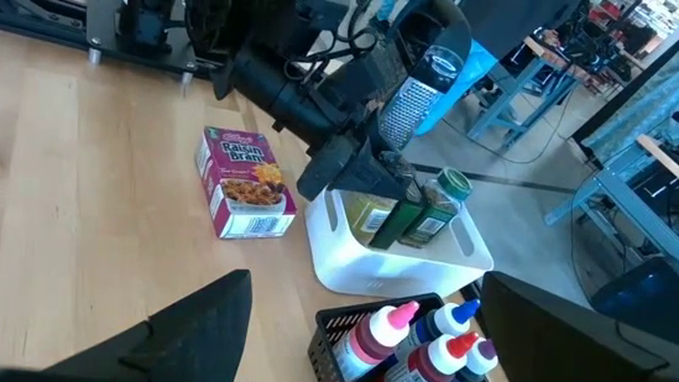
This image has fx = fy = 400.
> Looking down from my wrist, is the white bin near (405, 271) off to my left? (yes/no)
No.
> Do I correct left or right to get aligned with the magenta cereal box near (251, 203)?
Should be left.
> what's the forward distance to the white bin from the fingertips along the tool axis
Measure in inches.
The white bin: 10.4 inches.
> Please tell me the depth of the magenta cereal box as seen from the camera. Measure in inches.
Roughly 15.5 inches.
